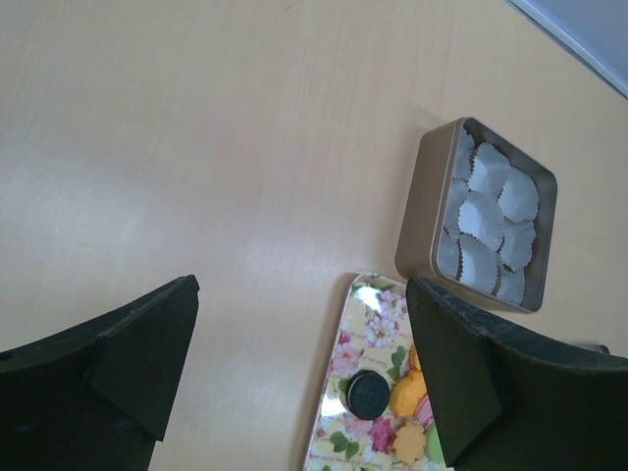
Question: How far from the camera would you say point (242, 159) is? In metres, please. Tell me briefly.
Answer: The distance from the camera to point (242, 159) is 0.345m.

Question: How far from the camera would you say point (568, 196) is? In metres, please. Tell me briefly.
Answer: The distance from the camera to point (568, 196) is 0.593m.

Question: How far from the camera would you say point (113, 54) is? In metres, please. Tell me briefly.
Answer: The distance from the camera to point (113, 54) is 0.301m.

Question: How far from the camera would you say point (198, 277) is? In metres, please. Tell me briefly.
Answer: The distance from the camera to point (198, 277) is 0.319m.

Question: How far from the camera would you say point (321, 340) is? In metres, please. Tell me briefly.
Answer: The distance from the camera to point (321, 340) is 0.368m.

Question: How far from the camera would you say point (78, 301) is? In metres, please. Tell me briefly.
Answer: The distance from the camera to point (78, 301) is 0.277m.

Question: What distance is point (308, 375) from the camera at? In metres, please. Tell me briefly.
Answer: Point (308, 375) appears at a camera distance of 0.359m.

